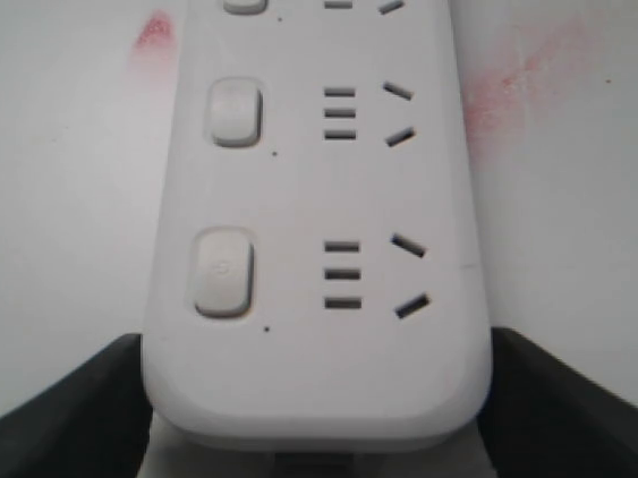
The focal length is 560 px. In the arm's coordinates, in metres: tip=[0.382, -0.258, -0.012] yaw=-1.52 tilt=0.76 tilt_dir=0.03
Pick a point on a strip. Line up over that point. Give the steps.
Strip: at (313, 227)
Where the gripper would land: (318, 395)
Error right in the image ≈ -0.002 m
Error up in the image ≈ 0.029 m
Image right, in the arm's axes = (cos(yaw), sin(yaw)) = (cos(-1.52), sin(-1.52)) = (0.051, -0.999)
Image up, in the arm's axes = (-sin(yaw), cos(yaw)) = (0.999, 0.051)
Move = error right × image right + error up × image up = -0.002 × (0.051, -0.999) + 0.029 × (0.999, 0.051) = (0.029, 0.003) m
New position = tip + move = (0.382, -0.258) + (0.029, 0.003) = (0.411, -0.255) m
Length of the move = √(0.029² + 0.003²) = 0.029 m
Lined up before moving (within 0.02 m)? 0.029 ≥ 0.02, so no
